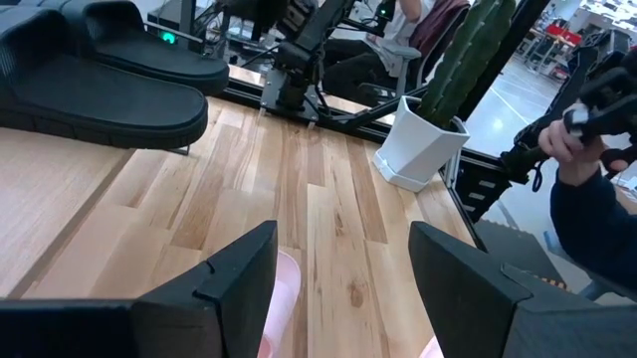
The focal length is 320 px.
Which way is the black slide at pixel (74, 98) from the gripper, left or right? left
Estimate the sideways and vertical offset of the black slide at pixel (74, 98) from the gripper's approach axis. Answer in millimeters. left: 204, up: 31
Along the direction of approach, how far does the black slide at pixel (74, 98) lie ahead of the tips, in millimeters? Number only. 160
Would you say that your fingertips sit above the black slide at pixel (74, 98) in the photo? no
